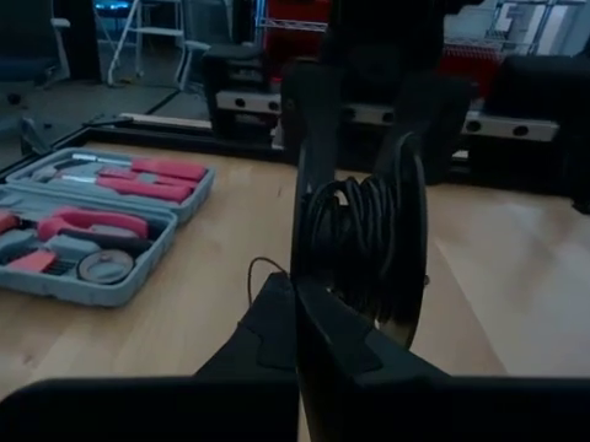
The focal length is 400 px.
The surface at [531, 375] appears at a camera distance of 28.5 centimetres.
Going straight from the surface at [245, 192] to the surface at [229, 357] covers 43.1 centimetres.
Relative to the camera, the surface at [245, 192] sits at a depth of 48.6 centimetres.
The distance between the lens and the surface at [264, 332] is 7.2 centimetres.
